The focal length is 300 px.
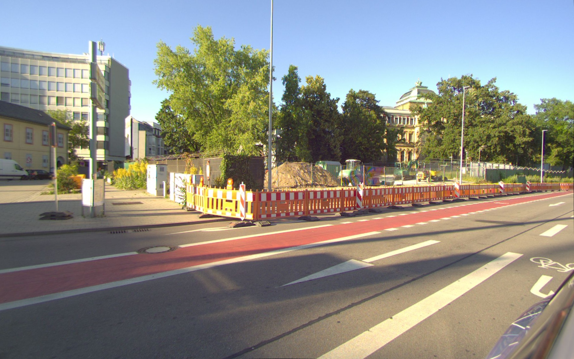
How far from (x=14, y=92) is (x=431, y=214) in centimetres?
8832

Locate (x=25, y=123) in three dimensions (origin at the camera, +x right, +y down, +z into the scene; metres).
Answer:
(-41.94, -8.29, 48.30)

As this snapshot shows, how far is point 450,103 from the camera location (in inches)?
2557

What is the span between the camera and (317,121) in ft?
171

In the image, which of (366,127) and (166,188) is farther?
(366,127)

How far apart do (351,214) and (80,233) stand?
9.23 metres

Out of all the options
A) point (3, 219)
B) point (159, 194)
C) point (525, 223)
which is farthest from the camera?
point (159, 194)

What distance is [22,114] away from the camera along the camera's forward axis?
4882 cm

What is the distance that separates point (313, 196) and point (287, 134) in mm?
38024

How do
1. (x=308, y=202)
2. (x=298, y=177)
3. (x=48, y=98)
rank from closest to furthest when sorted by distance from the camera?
(x=308, y=202), (x=298, y=177), (x=48, y=98)

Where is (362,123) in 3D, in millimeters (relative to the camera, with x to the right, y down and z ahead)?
(13783, -8834, 51768)

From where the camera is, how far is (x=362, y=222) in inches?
391

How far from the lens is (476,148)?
191ft

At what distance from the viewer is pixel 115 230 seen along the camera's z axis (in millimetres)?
8594

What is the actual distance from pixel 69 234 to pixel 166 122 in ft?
140

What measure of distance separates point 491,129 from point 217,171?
63914mm

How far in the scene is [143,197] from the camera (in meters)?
15.8

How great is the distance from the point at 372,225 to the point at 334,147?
41.5 metres

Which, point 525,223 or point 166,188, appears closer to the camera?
point 525,223

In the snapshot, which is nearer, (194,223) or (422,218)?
(194,223)

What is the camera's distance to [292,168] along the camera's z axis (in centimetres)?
2542

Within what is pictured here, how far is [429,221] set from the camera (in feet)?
33.7

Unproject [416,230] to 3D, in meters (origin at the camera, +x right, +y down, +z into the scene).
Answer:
(3.84, 1.49, 8.52)
